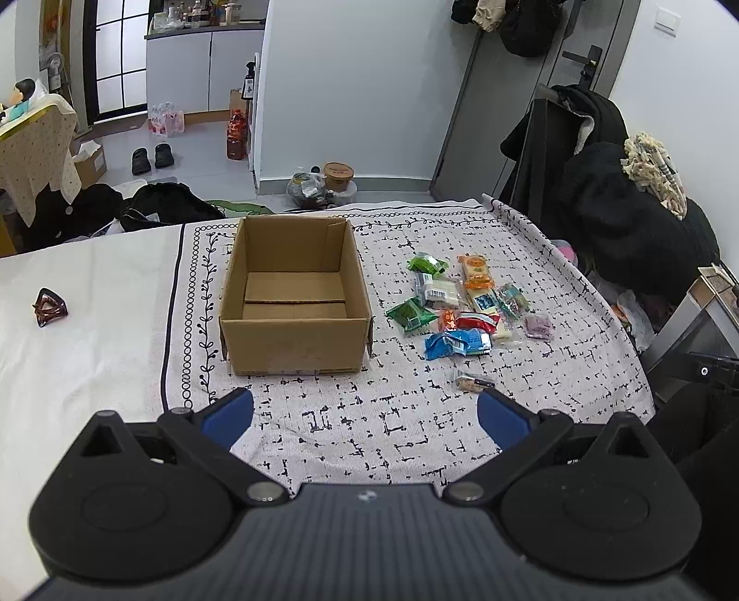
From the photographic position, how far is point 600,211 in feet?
1.829

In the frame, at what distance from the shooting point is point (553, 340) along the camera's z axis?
49.9 cm

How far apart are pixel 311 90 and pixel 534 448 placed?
5.052 feet

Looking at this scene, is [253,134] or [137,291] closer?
[137,291]

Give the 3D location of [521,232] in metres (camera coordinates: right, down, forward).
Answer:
(0.344, -0.168, 0.698)

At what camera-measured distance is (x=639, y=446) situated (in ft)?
0.212

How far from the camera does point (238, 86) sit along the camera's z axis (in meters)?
1.990

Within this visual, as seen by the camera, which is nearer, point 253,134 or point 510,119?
point 510,119

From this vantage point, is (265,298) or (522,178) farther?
(522,178)

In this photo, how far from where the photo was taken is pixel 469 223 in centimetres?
69.6

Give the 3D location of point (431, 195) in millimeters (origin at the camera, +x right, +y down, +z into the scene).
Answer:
(357, -616, 1794)

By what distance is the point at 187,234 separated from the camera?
54.1 centimetres

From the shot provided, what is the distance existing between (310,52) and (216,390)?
1.365 meters

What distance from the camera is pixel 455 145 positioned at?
155.0cm

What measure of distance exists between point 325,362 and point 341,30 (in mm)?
1373

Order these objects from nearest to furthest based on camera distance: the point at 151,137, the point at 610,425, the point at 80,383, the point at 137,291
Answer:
1. the point at 610,425
2. the point at 80,383
3. the point at 137,291
4. the point at 151,137

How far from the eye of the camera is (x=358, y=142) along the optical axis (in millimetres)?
1494

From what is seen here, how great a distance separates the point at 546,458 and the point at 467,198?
163.5cm

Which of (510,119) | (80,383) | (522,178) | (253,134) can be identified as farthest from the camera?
(253,134)

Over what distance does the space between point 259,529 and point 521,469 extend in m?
0.056

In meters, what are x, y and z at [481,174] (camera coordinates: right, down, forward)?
(0.522, -0.605, 1.420)

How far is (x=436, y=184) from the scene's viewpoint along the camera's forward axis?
5.769 feet

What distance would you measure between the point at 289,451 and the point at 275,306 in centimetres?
21.1
